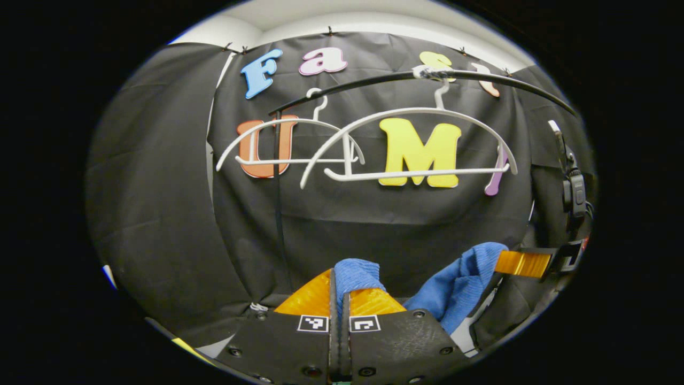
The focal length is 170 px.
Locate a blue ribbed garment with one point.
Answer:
(454, 280)

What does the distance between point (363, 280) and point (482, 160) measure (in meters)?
0.774

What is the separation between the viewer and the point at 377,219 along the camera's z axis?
647mm

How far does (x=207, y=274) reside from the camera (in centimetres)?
59.8

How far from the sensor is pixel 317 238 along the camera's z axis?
0.684 meters

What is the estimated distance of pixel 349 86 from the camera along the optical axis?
242mm

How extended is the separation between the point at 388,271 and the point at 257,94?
1114 millimetres

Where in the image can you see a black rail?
(480, 77)

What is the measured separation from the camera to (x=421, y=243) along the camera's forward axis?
0.664 metres

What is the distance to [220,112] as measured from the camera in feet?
1.917

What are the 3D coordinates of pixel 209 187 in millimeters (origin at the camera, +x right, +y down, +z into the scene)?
(-638, -47, 643)

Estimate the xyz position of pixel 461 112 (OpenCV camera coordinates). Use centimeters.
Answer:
(53.1, -42.5, 53.0)

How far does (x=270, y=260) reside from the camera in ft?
2.552

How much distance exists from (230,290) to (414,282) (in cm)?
105.9

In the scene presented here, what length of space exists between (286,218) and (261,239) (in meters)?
0.217

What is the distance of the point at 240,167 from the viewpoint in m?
0.641

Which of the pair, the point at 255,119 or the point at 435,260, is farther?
the point at 435,260

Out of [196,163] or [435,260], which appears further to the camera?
[435,260]

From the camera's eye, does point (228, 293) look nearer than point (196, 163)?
No
